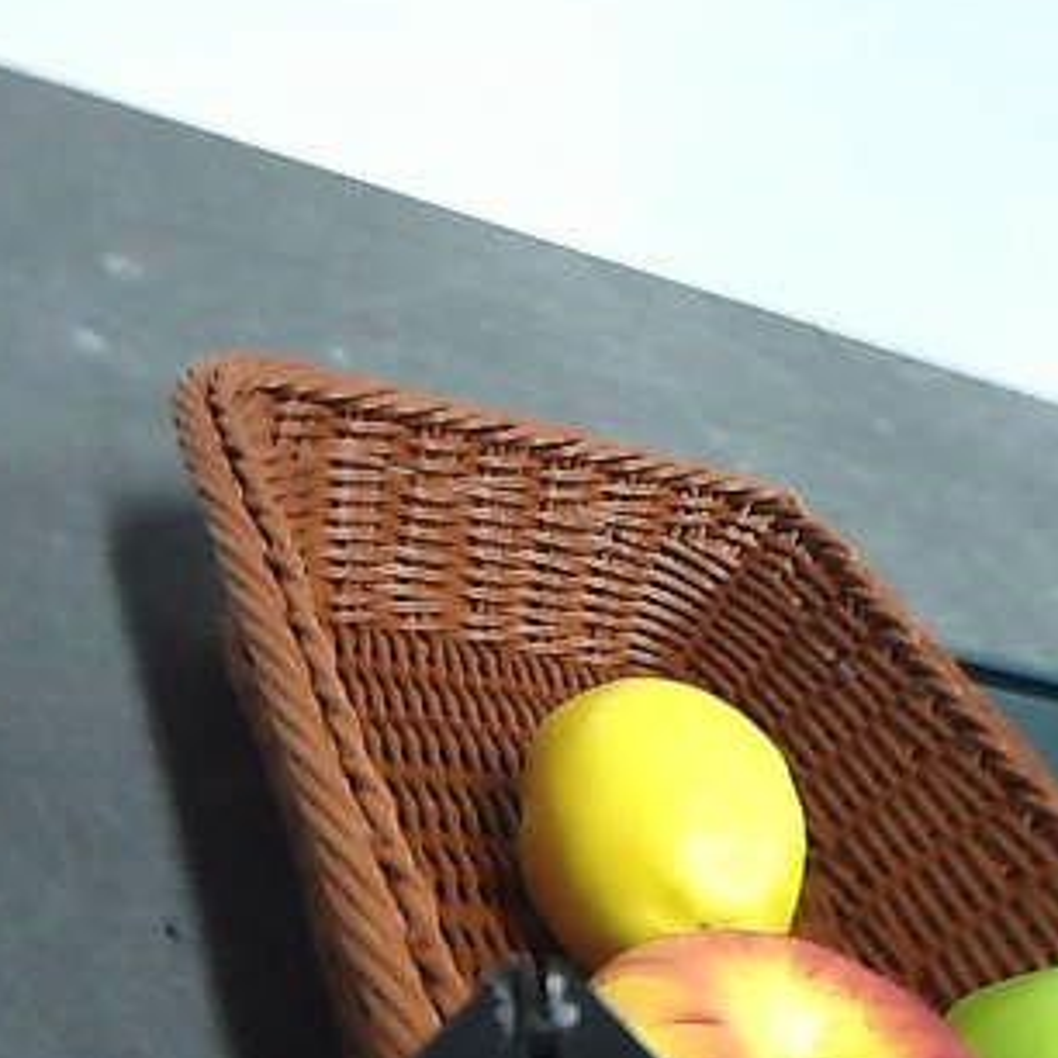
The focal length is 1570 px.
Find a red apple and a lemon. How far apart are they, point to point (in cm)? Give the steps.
Red apple: pixel (803, 1049), depth ≈ 22.2 cm
Lemon: pixel (665, 824), depth ≈ 29.0 cm
Gap in the image plane ≈ 3.0 cm
Depth gap = 29.0 - 22.2 = 6.8 cm
Total distance = √(gap in the image plane² + depth gap²) = √(3.0² + 6.8²) = 7.4 cm
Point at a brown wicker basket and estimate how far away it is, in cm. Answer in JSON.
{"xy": [444, 565], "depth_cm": 41.2}
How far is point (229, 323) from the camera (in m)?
0.551
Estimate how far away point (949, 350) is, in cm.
92.4
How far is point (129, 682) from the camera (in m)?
0.358
